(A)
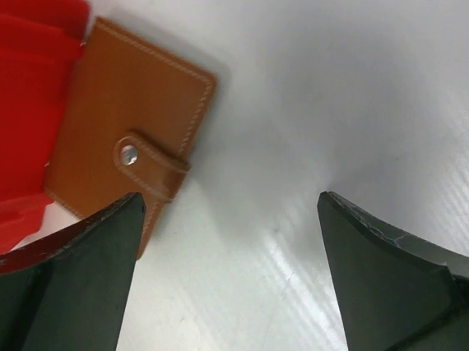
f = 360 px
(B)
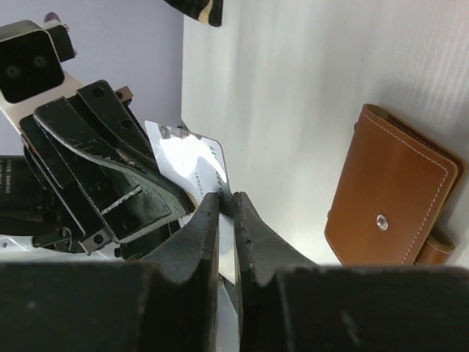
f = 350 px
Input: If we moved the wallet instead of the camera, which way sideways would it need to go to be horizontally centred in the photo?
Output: left
